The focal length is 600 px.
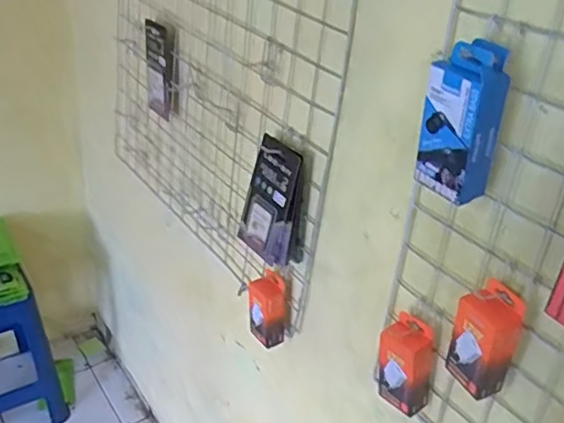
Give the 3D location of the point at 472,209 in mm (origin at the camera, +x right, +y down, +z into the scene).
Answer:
(209, -2, 663)

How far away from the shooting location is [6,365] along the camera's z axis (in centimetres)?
186.4

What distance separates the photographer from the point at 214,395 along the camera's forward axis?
4.675 feet

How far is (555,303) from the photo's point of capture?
1.617 feet

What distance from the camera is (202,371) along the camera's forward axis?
1459mm

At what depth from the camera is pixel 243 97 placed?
3.136 ft

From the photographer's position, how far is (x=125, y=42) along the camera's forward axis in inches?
47.09

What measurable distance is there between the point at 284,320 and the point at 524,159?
1.743 feet

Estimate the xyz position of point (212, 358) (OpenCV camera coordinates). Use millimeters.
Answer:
(-162, 342, 1411)

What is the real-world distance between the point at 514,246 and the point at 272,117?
427 millimetres

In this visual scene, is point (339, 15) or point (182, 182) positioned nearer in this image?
point (339, 15)

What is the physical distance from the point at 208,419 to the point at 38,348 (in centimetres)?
50.1

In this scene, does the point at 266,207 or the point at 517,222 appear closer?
the point at 517,222

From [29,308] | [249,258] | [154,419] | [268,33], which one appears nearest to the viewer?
[268,33]

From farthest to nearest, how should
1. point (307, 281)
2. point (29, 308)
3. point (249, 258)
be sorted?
point (29, 308)
point (249, 258)
point (307, 281)

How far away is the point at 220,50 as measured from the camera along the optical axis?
1.00m

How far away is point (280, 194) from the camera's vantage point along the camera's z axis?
90.1 centimetres

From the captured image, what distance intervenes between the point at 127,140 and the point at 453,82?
38.10 inches

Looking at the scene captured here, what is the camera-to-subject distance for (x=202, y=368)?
1.46 meters

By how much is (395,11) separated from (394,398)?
1.569 ft

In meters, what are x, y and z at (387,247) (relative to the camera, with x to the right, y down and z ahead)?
(0.137, 0.047, 0.783)

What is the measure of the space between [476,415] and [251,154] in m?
0.54

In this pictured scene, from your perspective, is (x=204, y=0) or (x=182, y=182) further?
(x=182, y=182)
